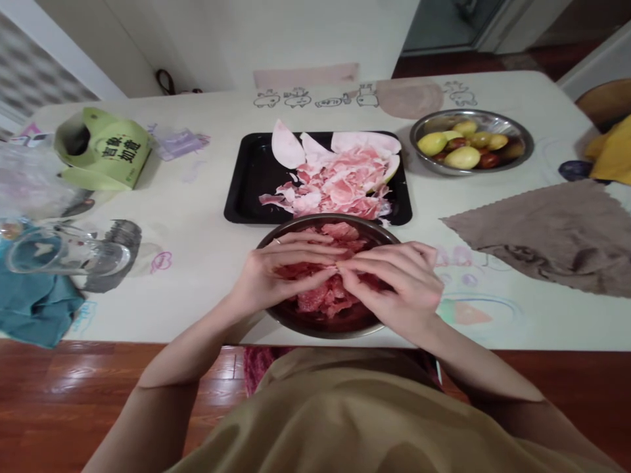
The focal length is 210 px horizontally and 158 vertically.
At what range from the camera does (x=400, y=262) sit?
191 millimetres

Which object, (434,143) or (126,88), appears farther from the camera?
(126,88)

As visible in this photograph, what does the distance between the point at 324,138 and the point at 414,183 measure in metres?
0.249

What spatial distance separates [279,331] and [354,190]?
1.056 ft

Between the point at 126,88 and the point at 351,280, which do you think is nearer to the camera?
the point at 351,280

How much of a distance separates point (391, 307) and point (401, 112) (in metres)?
0.579

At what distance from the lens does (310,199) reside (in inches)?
14.79

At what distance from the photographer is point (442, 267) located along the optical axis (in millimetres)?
359

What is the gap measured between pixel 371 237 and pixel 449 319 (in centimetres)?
19.4

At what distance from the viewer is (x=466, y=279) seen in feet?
1.157

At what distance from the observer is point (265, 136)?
0.430m

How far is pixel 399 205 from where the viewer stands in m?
0.371

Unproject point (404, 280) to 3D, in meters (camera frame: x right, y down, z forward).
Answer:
(0.074, 0.049, 0.182)

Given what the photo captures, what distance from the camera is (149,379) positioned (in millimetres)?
247

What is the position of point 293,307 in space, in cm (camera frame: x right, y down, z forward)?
(-3.3, 13.4, 29.4)

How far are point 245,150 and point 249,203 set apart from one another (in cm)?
15.7

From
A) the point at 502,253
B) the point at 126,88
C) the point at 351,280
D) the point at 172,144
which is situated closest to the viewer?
the point at 351,280

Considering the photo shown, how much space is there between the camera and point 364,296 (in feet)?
0.694

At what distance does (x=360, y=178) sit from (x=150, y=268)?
433mm

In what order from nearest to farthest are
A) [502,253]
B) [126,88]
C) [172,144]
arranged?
[502,253], [172,144], [126,88]

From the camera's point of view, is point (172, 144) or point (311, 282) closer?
point (311, 282)

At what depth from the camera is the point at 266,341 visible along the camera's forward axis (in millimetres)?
315

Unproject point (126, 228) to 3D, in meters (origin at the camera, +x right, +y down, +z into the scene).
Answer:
(-0.387, -0.023, 0.388)
